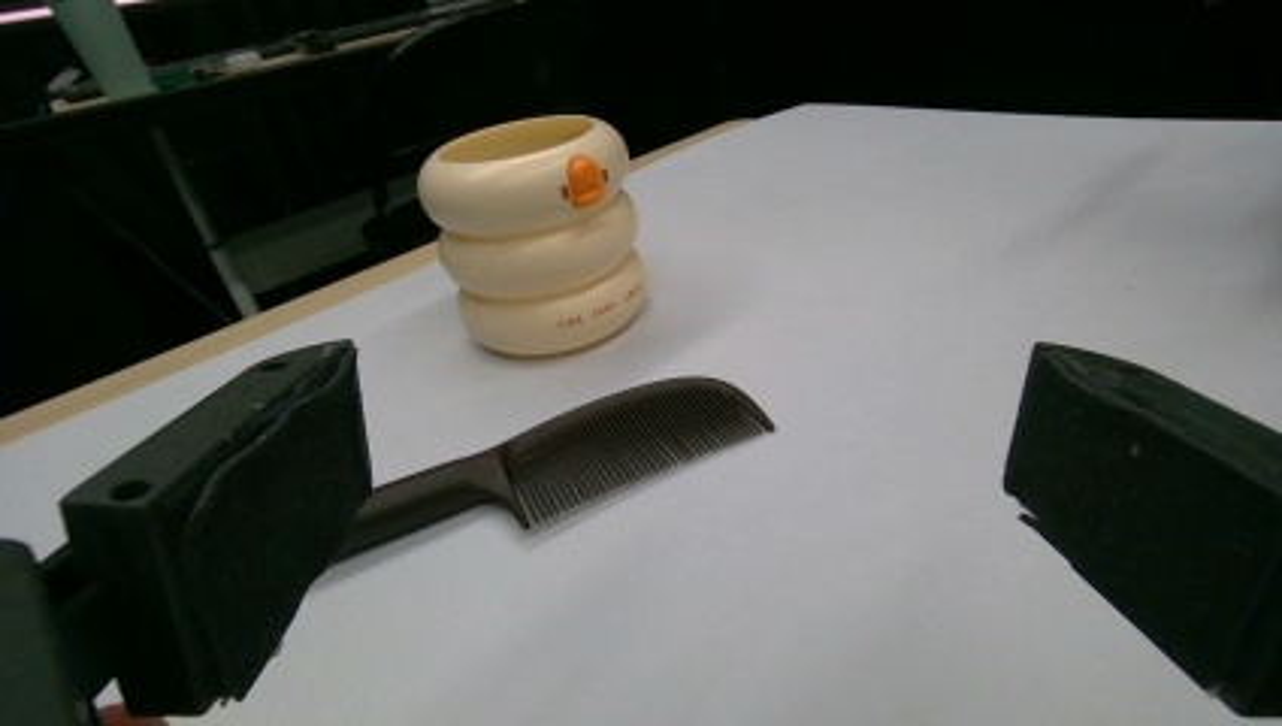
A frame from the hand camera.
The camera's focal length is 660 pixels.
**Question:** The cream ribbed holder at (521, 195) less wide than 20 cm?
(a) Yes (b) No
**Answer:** (a) Yes

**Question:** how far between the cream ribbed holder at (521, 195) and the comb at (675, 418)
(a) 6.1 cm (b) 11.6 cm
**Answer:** (b) 11.6 cm

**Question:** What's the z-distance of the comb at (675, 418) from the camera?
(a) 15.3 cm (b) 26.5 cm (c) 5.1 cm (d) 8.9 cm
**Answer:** (b) 26.5 cm

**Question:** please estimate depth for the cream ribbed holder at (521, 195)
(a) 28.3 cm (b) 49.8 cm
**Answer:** (a) 28.3 cm

